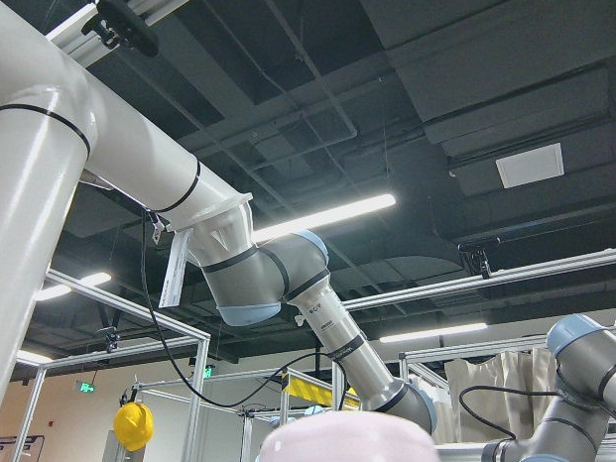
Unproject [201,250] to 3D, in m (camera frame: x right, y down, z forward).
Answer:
(-0.192, 0.035, 0.831)

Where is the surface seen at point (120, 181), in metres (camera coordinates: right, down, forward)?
(-0.289, -0.076, 0.708)

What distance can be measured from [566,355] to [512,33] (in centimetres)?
254.3

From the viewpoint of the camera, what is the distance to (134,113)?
0.70m

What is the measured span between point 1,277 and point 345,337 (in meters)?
0.63

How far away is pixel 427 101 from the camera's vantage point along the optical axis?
3.17m

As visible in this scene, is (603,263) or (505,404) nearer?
(603,263)

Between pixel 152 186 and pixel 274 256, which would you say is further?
pixel 274 256

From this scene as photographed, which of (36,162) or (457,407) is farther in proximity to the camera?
(457,407)

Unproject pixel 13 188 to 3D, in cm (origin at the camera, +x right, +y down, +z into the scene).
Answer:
(-33.2, -4.8, 51.6)

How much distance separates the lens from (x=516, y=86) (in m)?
3.05

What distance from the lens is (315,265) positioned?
948 millimetres

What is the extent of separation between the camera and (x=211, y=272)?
0.85m

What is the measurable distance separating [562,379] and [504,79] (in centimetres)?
275.4

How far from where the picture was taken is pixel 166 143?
0.74 meters

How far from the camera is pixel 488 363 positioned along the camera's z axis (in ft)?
6.14

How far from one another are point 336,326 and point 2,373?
0.61 metres

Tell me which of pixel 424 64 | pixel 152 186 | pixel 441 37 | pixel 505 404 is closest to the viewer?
pixel 152 186

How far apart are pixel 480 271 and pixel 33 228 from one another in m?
1.29

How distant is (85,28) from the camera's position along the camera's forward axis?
0.55 meters

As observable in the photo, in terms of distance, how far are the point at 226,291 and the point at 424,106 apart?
8.928ft

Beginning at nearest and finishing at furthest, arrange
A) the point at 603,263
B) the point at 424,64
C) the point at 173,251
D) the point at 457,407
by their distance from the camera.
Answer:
the point at 173,251 → the point at 603,263 → the point at 457,407 → the point at 424,64

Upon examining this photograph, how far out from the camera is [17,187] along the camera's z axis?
51.9 centimetres
